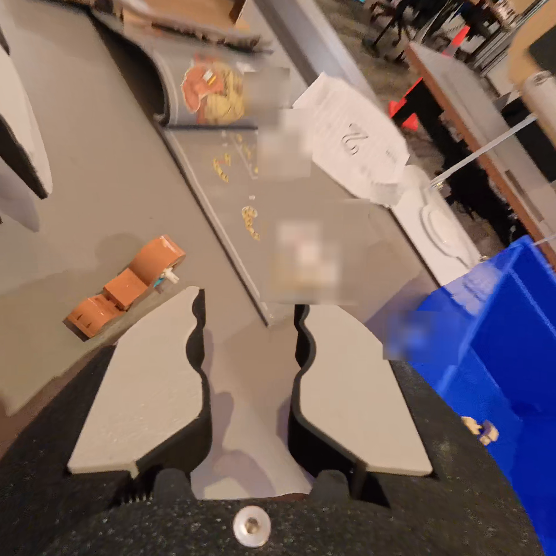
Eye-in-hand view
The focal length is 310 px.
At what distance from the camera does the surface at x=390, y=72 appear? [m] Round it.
3.86m, roughly.
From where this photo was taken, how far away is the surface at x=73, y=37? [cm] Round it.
Maybe 26cm.
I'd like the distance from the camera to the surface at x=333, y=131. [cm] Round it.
Maybe 42cm.
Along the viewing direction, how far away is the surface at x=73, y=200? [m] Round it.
It's roughly 0.19m from the lens.
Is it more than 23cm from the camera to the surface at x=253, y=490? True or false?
false
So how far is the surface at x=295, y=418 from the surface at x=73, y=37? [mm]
It comes to 338mm.
